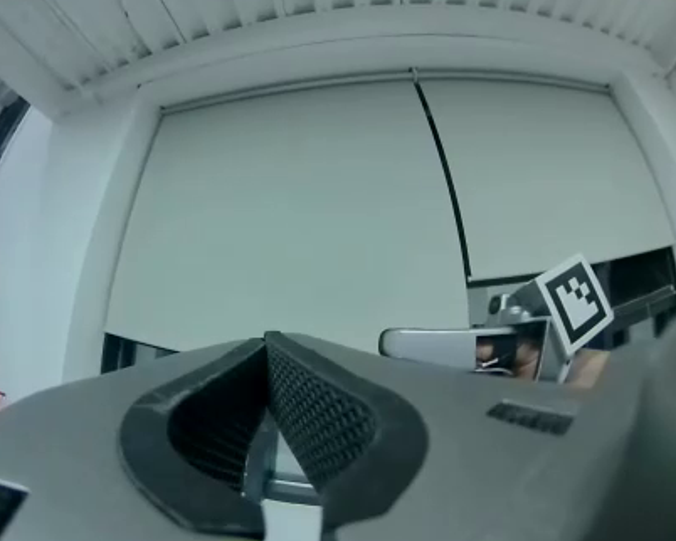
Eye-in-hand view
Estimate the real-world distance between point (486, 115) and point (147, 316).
199.9cm
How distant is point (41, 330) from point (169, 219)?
92.6cm
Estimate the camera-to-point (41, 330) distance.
73.5cm
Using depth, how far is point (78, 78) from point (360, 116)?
219.5cm
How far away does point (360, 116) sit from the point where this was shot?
116.9cm
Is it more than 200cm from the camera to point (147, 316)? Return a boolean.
false
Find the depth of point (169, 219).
106.6cm
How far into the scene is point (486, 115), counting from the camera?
117.8cm
